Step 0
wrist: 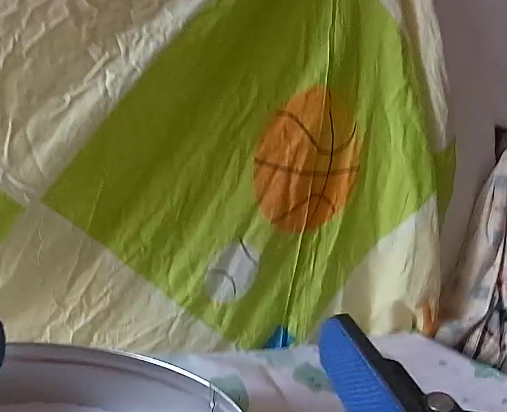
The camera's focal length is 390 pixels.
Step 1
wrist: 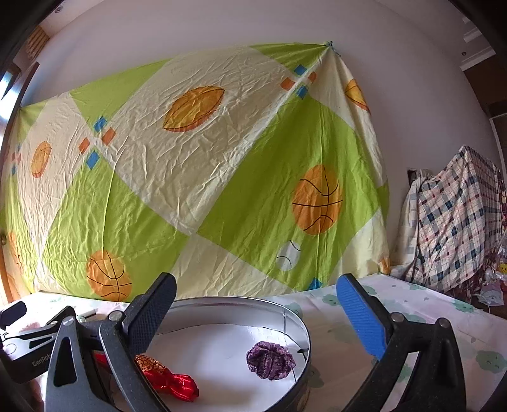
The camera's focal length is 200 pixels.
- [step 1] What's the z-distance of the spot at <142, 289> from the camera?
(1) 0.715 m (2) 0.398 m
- (2)
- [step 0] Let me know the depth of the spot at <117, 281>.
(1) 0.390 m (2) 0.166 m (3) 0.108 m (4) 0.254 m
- (1)
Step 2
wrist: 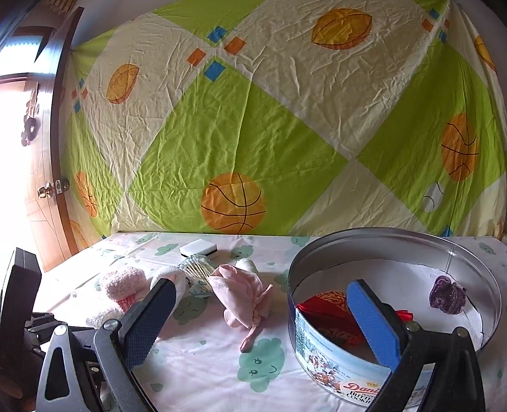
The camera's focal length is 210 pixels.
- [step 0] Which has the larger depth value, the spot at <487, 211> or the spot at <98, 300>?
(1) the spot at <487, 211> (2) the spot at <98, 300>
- (1)
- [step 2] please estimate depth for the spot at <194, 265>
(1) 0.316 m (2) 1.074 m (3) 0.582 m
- (1)
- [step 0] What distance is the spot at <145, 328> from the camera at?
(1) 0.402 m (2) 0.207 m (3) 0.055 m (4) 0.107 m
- (1)
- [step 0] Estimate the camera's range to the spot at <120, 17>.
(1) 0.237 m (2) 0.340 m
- (2)
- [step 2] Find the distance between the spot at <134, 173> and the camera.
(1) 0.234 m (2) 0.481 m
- (2)
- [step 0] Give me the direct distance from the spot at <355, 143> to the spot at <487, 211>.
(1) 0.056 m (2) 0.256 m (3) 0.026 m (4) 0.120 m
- (2)
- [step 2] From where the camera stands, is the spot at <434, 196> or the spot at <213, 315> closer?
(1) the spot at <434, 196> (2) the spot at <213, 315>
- (2)
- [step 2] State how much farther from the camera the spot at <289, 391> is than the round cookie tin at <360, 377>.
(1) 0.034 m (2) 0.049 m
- (1)
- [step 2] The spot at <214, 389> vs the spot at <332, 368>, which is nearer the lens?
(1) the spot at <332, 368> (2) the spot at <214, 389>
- (1)
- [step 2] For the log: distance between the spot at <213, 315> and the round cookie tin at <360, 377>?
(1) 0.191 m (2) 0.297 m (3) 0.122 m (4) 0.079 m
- (1)
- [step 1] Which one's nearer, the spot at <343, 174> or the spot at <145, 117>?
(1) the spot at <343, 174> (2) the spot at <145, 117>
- (2)
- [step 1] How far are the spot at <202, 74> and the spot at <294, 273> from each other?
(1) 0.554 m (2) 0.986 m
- (1)
